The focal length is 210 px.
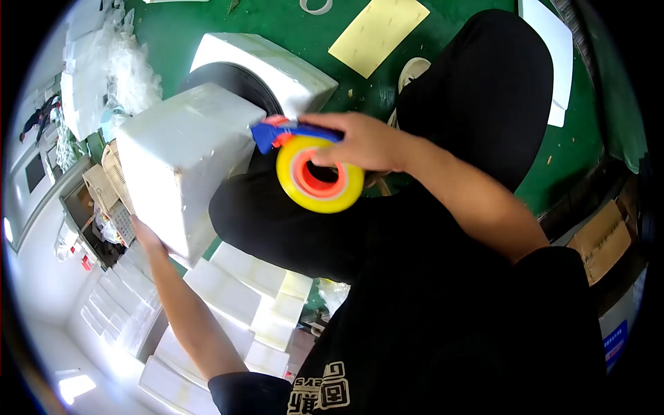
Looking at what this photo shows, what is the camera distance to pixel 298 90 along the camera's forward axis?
1.245ft

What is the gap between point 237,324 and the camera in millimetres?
683

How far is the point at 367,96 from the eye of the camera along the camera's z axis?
58.5 centimetres

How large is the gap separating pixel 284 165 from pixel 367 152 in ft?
0.417

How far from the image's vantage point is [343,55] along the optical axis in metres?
0.515

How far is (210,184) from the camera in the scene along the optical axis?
317mm

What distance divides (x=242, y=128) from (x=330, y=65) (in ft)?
1.324

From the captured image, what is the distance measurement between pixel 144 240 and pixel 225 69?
0.416 m

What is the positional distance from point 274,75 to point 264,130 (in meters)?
0.196

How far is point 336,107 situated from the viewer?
0.626m

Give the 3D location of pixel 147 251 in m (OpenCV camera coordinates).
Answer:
(-0.394, 0.096, 0.327)

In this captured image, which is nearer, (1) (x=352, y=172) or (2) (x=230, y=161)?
(1) (x=352, y=172)

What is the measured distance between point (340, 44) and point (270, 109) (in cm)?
33.2

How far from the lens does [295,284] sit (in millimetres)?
1239

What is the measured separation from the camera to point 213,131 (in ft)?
0.902

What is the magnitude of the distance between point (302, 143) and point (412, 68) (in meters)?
0.442

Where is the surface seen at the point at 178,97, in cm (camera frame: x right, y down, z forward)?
(-29.4, -21.4, 29.3)

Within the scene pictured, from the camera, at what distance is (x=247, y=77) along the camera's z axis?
1.187ft

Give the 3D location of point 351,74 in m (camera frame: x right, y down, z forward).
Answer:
(0.065, -0.399, 0.549)
